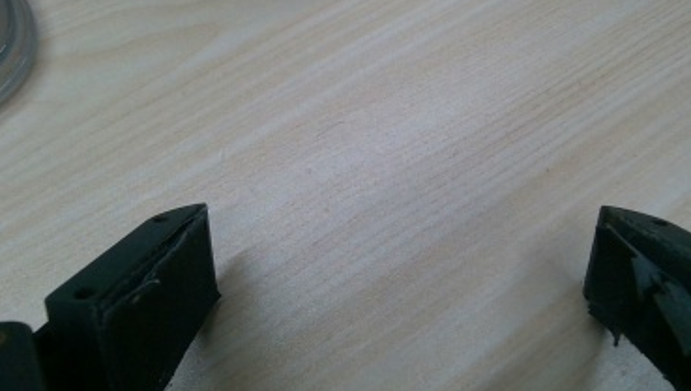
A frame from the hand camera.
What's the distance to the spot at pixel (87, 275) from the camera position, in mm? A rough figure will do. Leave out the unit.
63
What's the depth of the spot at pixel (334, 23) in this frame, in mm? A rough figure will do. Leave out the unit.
142
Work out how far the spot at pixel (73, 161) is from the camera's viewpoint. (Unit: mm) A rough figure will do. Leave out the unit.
120
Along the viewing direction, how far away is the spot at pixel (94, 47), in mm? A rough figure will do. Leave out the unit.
141
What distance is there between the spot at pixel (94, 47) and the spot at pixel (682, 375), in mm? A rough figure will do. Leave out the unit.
178
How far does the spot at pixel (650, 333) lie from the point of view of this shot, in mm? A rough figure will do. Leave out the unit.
67
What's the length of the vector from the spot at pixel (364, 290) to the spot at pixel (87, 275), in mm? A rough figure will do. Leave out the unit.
57
